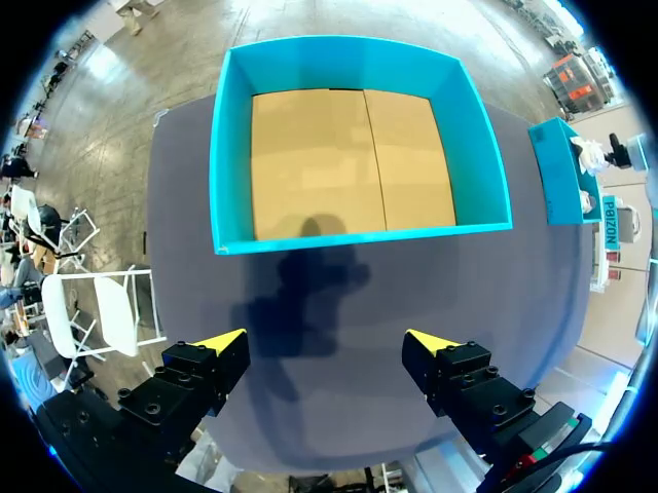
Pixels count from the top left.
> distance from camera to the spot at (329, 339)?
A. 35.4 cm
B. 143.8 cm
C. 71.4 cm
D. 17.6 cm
A
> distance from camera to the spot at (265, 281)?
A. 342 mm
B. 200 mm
A
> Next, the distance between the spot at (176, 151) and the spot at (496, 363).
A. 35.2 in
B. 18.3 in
A
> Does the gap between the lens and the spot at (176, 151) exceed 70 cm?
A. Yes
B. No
B
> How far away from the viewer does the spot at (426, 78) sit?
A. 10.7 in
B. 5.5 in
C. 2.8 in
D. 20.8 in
A
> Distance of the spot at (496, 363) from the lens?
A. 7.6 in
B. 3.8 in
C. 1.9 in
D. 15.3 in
D
